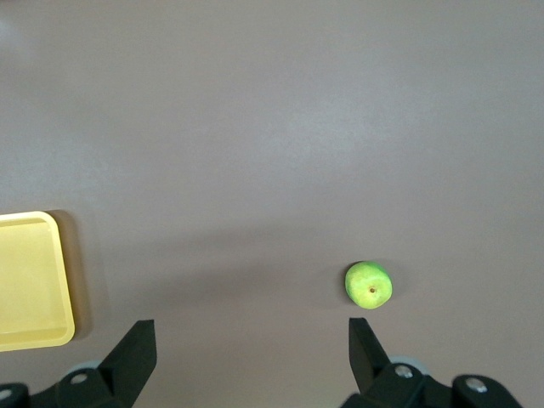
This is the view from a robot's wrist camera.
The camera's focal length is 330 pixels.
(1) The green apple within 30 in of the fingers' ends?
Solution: yes
